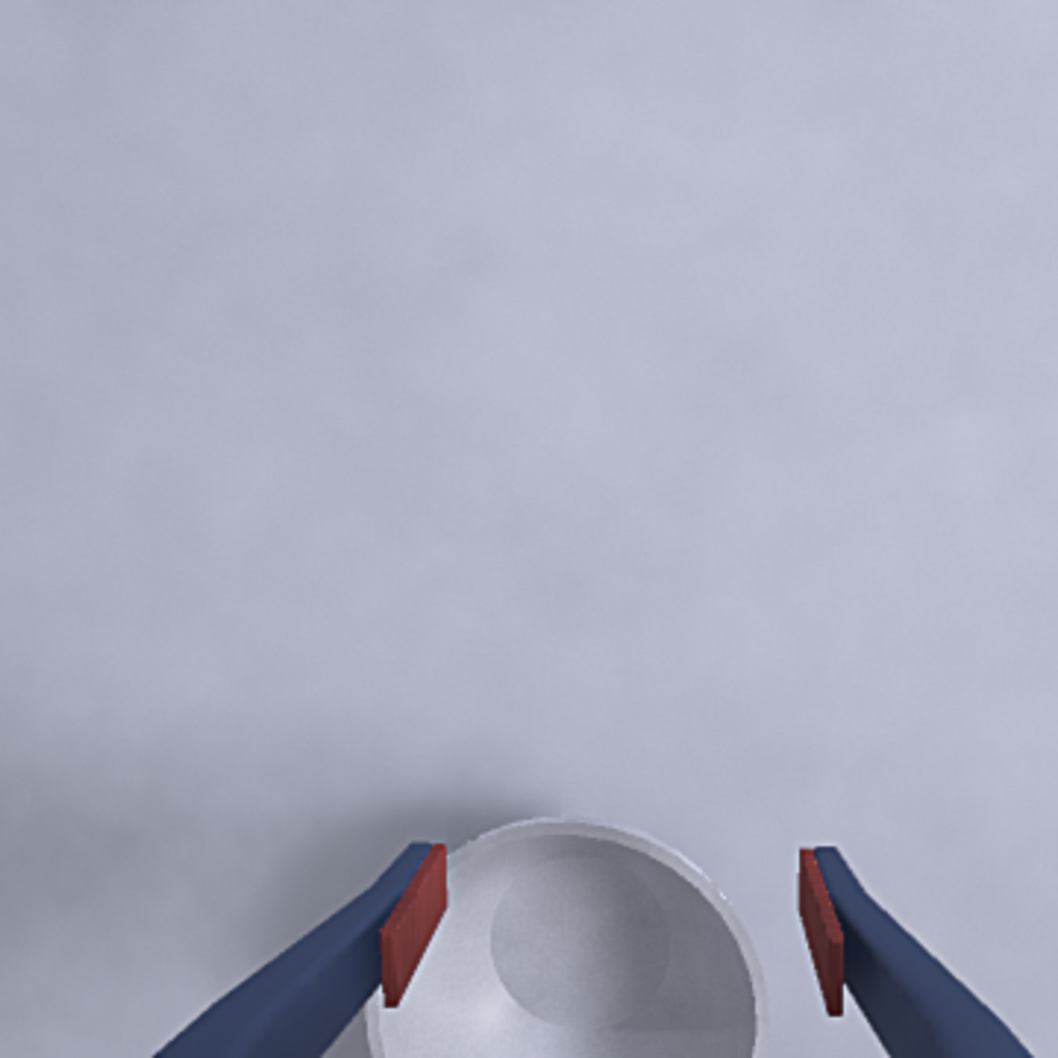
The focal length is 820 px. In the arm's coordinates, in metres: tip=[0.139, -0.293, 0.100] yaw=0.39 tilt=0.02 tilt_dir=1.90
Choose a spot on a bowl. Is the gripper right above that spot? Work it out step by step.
Bowl: pixel (580, 953)
Going straight down, the gripper lands at: (634, 763)
Error right in the picture ≈ -0.016 m
Error up in the picture ≈ -0.051 m
Picture right, in the arm's axes = (cos(yaw), sin(yaw)) = (cos(0.39), sin(0.39)) = (0.925, 0.380)
Picture up, in the arm's axes = (-sin(yaw), cos(yaw)) = (-0.380, 0.925)
Move = error right × picture right + error up × picture up = -0.016 × (0.925, 0.380) + (-0.051) × (-0.380, 0.925) = (0.005, -0.053) m
Goal = tip + move = (0.139, -0.293) + (0.005, -0.053) = (0.144, -0.346) m
Length of the move = √(0.005² + (-0.053)²) = 0.053 m
Lined up (within 0.02 m)? 0.053 ≥ 0.02, so no
